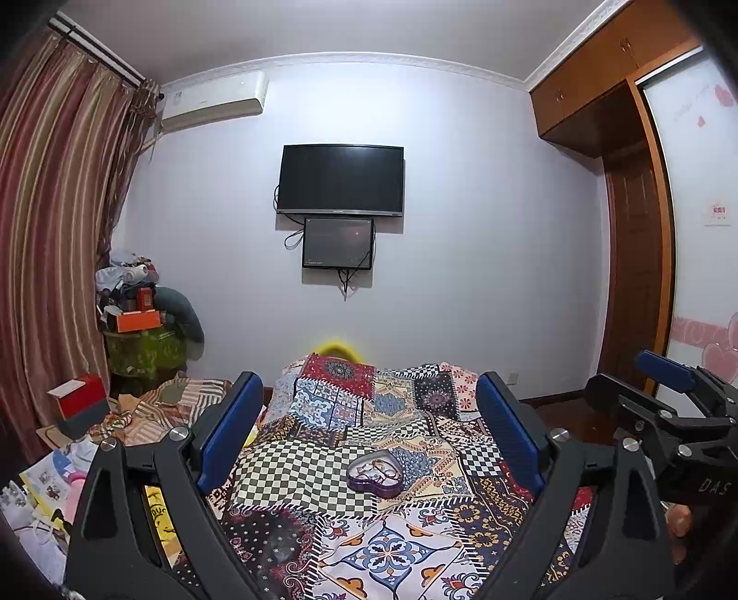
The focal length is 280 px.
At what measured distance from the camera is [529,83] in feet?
4.925

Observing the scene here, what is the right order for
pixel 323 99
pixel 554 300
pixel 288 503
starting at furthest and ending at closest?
pixel 554 300
pixel 323 99
pixel 288 503

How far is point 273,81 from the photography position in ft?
5.016

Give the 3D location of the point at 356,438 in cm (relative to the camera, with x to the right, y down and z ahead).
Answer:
(-3.2, 33.5, 61.7)

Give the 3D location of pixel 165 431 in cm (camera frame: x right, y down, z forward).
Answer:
(-68.9, 45.1, 69.1)

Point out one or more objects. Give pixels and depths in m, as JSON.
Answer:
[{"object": "purple heart-shaped box", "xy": [375, 471], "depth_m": 0.437}, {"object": "patchwork bedspread", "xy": [295, 466], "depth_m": 0.443}]

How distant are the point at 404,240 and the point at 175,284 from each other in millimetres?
1567

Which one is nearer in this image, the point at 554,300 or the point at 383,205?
the point at 383,205

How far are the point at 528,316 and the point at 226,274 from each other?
80.79 inches

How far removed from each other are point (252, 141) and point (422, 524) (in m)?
2.054

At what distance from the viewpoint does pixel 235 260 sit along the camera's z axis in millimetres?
1640

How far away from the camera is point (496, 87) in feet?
5.216

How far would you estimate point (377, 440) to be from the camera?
1.937ft

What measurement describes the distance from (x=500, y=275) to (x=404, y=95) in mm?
1397

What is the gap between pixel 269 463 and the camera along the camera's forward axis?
1.448ft

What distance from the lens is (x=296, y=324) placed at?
169.8cm

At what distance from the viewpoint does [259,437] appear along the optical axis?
0.636 m

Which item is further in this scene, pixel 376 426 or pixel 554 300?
pixel 554 300
